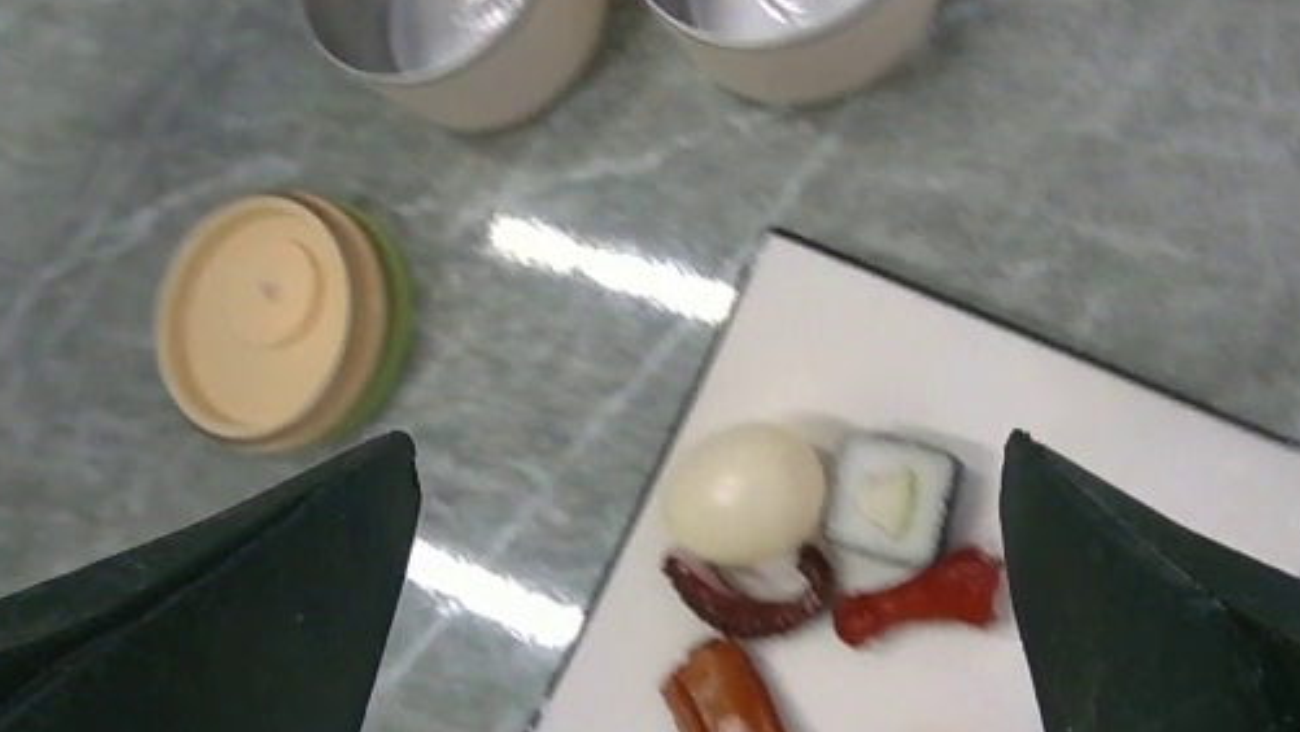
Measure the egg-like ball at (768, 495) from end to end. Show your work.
Real size: about 5.7 cm
Endpoints: (665, 495), (826, 495)
Size in the image = 826 - 665 = 161 px
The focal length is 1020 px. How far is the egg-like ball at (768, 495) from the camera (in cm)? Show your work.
Distance from the camera = focal length * real size / size in the image = 1020 * 5.7 / 161 = 36.1 cm
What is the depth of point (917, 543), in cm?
34.4
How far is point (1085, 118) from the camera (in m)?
0.382
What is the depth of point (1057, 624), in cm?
12.1
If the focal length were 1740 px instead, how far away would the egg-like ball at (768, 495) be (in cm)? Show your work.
Distance from the camera = focal length * real size / size in the image = 1740 * 5.7 / 161 = 61.6 cm
